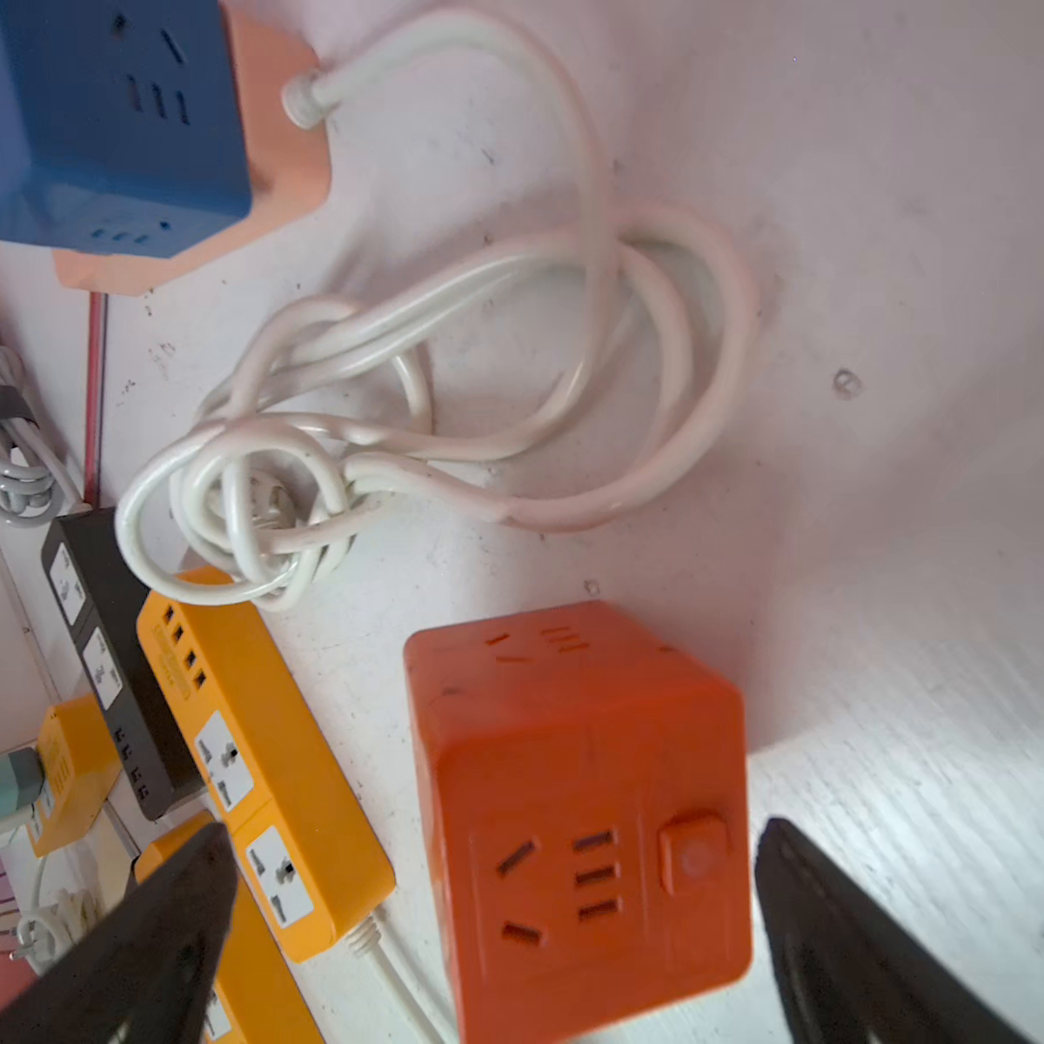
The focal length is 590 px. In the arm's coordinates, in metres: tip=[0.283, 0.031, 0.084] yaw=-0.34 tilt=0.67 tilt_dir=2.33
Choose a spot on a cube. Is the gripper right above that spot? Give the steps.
Cube: pixel (584, 813)
Going straight down, the gripper lands at: (517, 839)
Error right in the image ≈ 0.007 m
Error up in the image ≈ 0.002 m
Image right, in the arm's axes = (cos(yaw), sin(yaw)) = (cos(-0.34), sin(-0.34)) = (0.943, -0.333)
Image up, in the arm's axes = (-sin(yaw), cos(yaw)) = (0.333, 0.943)
Move = error right × image right + error up × image up = 0.007 × (0.943, -0.333) + 0.002 × (0.333, 0.943) = (0.007, 0.000) m
Goal = tip + move = (0.283, 0.031) + (0.007, 0.000) = (0.290, 0.031) m
Length of the move = √(0.007² + 0.000²) = 0.007 m
Lined up (within 0.02 m)? 0.007 < 0.02, so yes
